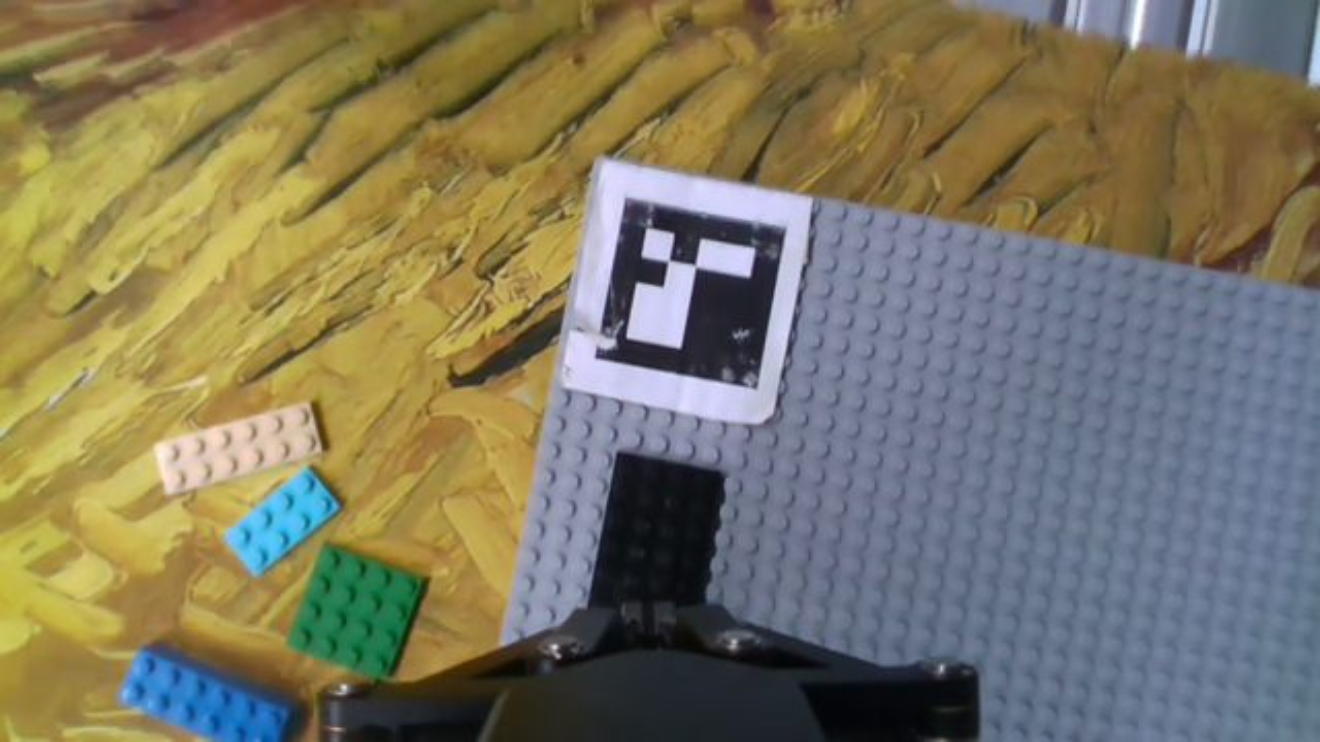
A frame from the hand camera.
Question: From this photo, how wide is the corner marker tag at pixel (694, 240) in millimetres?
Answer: 67

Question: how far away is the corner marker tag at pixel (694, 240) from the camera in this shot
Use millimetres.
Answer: 281

